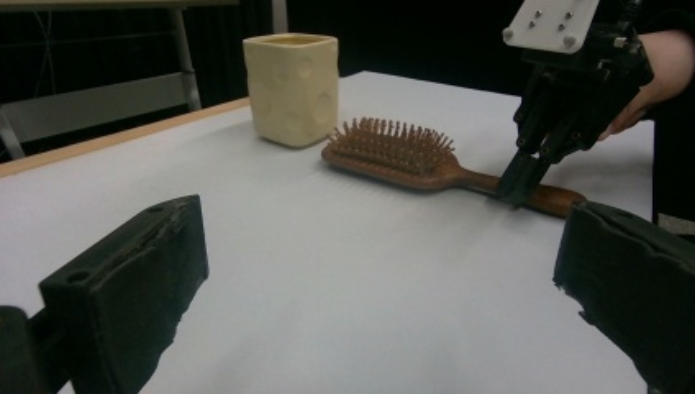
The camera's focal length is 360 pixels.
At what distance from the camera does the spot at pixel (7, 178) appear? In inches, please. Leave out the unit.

13.3

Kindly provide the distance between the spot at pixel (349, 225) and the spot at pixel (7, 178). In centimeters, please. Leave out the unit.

33.5

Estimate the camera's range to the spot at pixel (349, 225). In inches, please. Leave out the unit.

11.0

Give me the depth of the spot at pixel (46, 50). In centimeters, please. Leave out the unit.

147.9

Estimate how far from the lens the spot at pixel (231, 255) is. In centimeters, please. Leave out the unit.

24.7

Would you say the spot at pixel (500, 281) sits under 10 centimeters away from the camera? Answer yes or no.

No.

